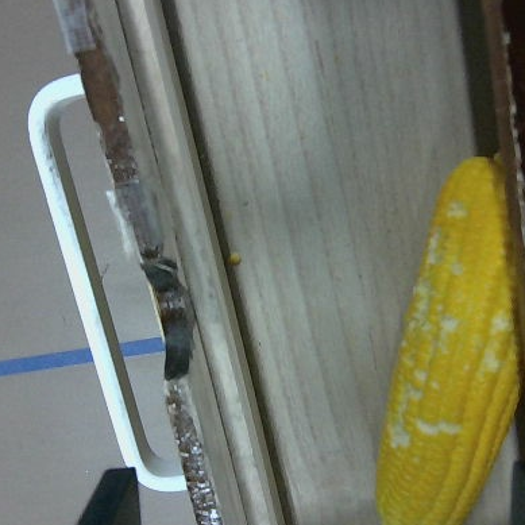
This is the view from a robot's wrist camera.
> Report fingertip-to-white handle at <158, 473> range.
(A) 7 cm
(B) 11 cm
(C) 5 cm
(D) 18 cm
(B) 11 cm
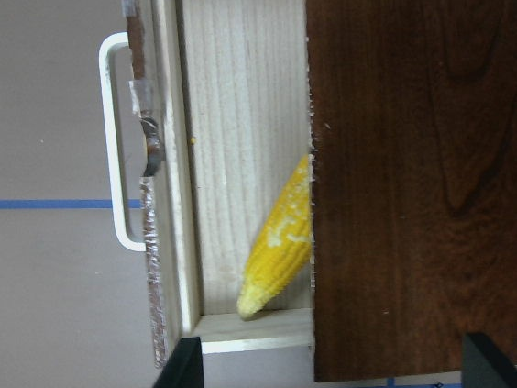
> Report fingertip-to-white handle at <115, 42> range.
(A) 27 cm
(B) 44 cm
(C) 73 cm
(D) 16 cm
(A) 27 cm
